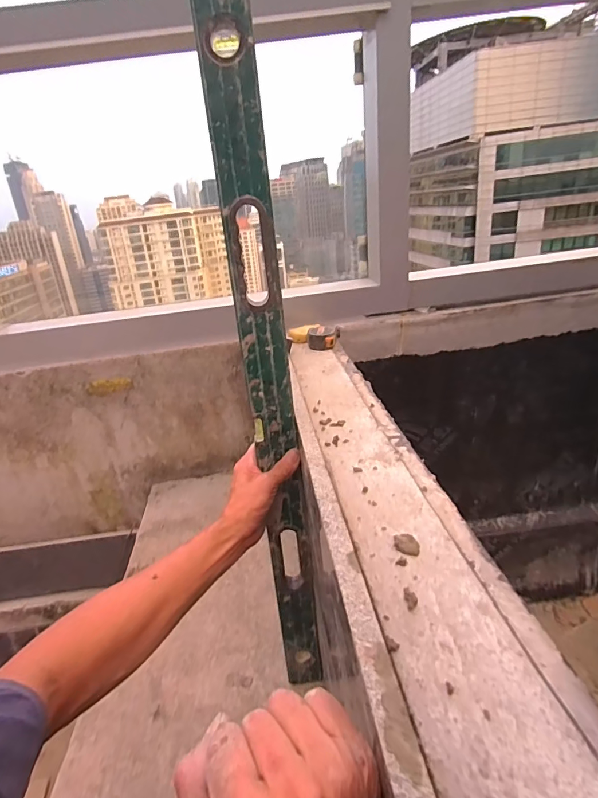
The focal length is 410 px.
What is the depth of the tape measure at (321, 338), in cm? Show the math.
Edge pixels: (307, 336), (340, 336)
True size: about 8.3 cm
Size in pixels = 340 - 307 = 33 px
Distance from the camera = focal length * true size / size in pixels = 410 * 8.3 / 33 = 103.1 cm
